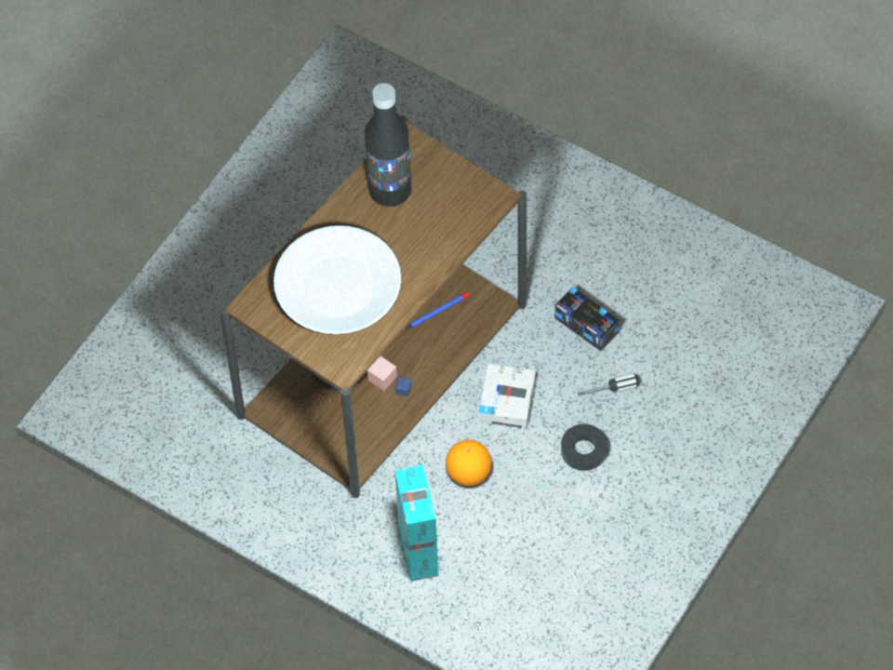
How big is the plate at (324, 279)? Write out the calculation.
True span ≈ 17.1 cm
Opposite edges: (274, 279), (400, 279)
Span in pixels = 400 - 274 = 126 px
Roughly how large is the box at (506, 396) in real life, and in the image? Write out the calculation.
True span ≈ 8.7 cm
Opposite edges: (501, 425), (512, 368)
Span in pixels = √((512 - 501)² + (425 - 368)²) = 58 px
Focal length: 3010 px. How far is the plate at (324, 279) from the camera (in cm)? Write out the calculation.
Distance = focal length · true span / span in pixels = 3010 · 17.1 / 126 = 408.5 cm
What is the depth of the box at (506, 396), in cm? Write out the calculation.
Distance = focal length · true span / span in pixels = 3010 · 8.7 / 58 = 451.5 cm
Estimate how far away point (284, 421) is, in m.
4.342
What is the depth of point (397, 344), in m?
4.404
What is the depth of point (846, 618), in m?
5.187
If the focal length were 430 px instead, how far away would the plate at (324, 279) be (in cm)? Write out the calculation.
Distance = focal length · true span / span in pixels = 430 · 17.1 / 126 = 58.4 cm
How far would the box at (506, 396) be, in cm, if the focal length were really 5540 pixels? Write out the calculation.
Distance = focal length · true span / span in pixels = 5540 · 8.7 / 58 = 831.0 cm
